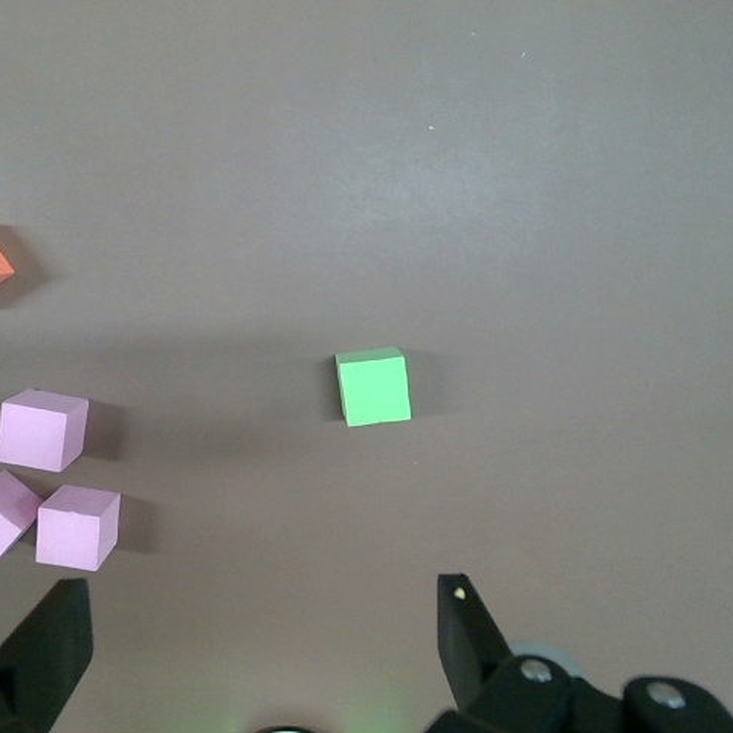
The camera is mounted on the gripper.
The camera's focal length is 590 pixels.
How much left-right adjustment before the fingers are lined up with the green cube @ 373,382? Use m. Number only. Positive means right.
0.077

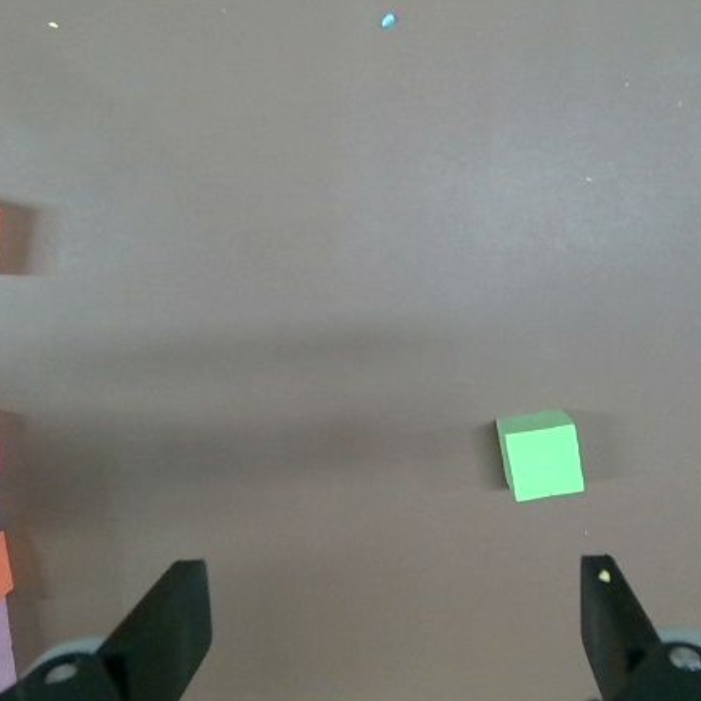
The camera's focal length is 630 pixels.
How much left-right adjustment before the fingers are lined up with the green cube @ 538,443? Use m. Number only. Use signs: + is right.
0.098

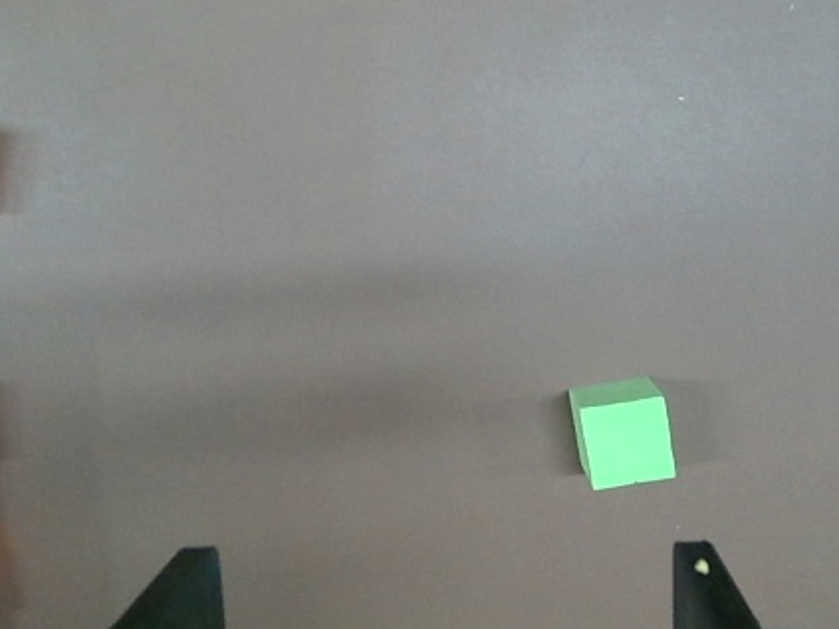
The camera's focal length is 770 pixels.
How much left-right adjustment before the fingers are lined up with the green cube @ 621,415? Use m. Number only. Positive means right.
0.098

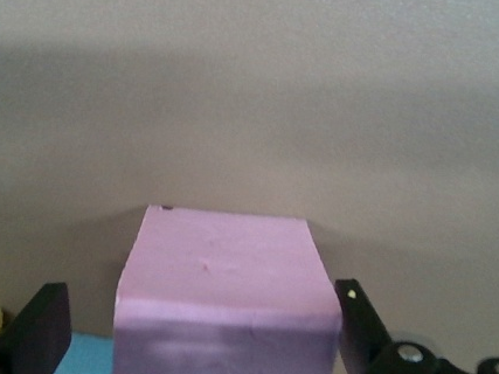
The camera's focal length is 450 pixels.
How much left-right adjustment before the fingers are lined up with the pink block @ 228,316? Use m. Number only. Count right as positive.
0.009

